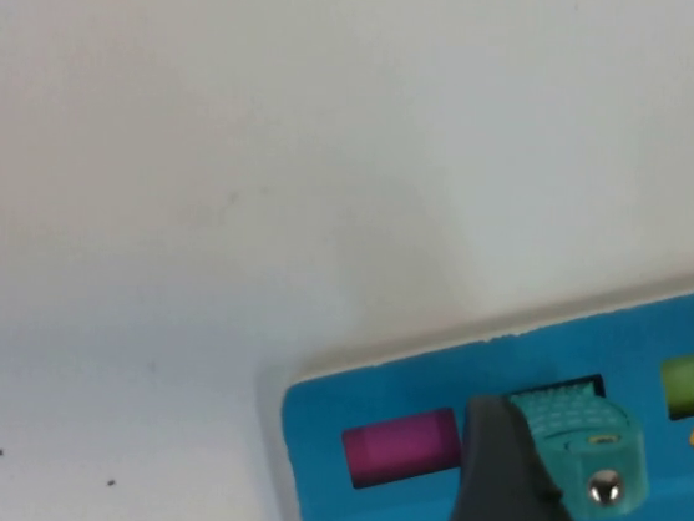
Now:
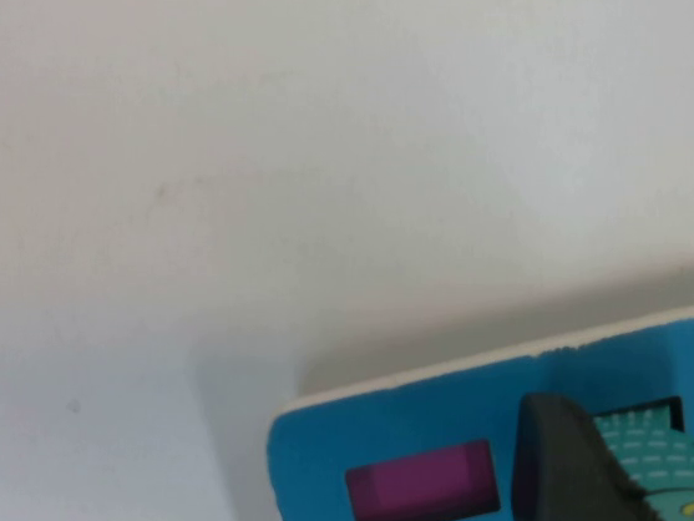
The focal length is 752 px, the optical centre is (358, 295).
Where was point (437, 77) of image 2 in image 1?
[452, 116]
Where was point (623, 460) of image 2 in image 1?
on the gripper
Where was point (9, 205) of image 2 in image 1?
[112, 202]
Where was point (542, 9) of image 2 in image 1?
[535, 66]
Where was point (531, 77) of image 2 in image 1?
[525, 119]
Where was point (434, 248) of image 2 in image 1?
[444, 250]
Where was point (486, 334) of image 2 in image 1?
[484, 321]
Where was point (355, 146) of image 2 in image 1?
[385, 166]
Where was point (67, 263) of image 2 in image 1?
[154, 250]
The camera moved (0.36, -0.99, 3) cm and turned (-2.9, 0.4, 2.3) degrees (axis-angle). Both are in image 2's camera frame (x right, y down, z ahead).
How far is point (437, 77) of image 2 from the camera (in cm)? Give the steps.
In image 1: (452, 116)
Lens distortion: small
Corrected for the turn = (452, 116) rotated by (2.9, -0.4, -2.3) degrees = (440, 72)
Disparity in y = 72 - 77 = -5 px, too small to triangulate
Estimated depth: about 11.5 cm
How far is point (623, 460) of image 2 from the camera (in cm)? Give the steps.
In image 1: it moves with the camera, so can't triangulate
Estimated depth: about 9.1 cm
